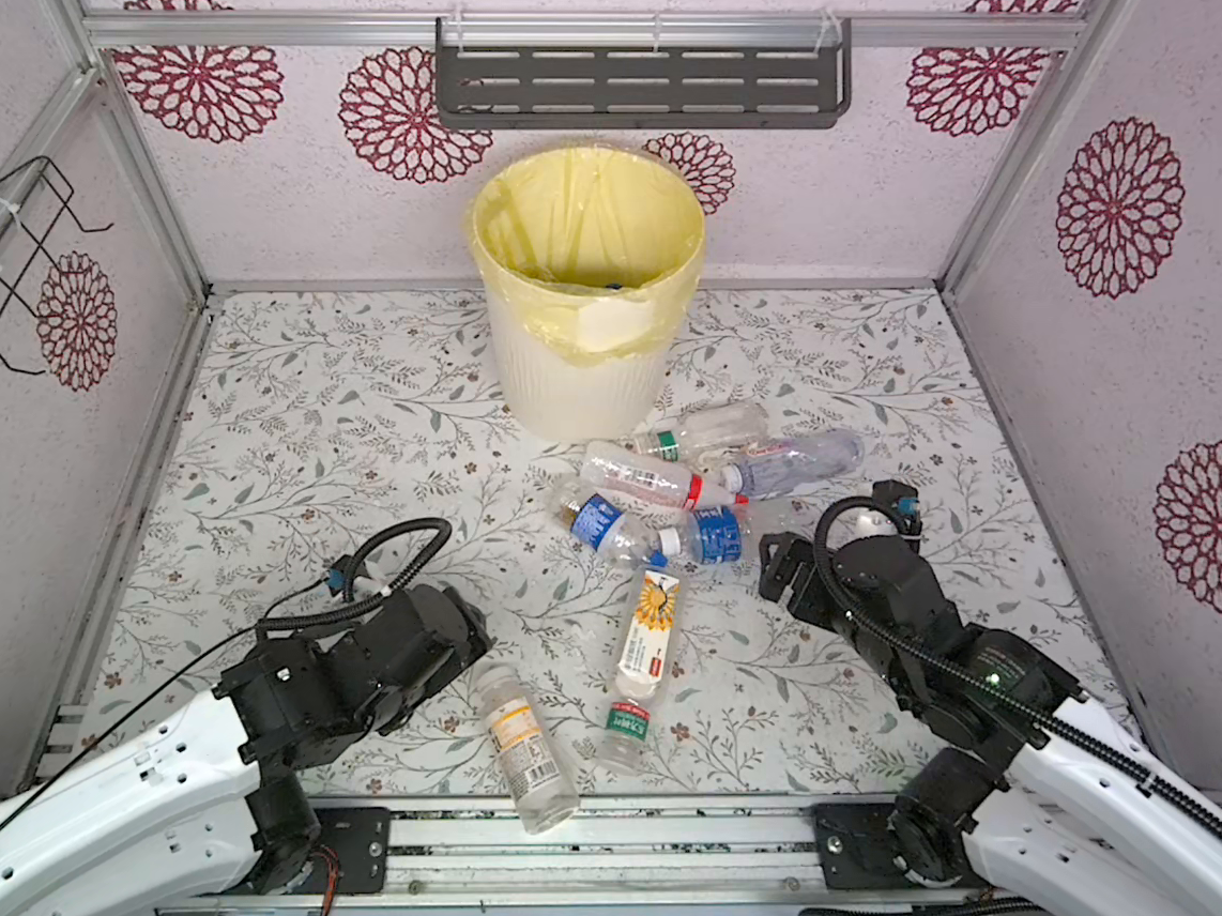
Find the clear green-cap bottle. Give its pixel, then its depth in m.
(748, 422), 1.065 m
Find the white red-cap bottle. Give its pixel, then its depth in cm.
(647, 472), 95.8 cm
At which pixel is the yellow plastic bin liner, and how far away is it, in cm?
(591, 252), 107.9 cm
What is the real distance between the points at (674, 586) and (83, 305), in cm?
78.6
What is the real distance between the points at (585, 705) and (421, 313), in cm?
61.3
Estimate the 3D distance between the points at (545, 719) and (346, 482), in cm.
38.3
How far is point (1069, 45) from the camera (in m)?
0.959
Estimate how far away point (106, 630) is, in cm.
91.2
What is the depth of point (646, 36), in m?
0.945
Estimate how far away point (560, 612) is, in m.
0.908
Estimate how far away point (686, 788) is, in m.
0.794
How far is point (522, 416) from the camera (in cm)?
106.8
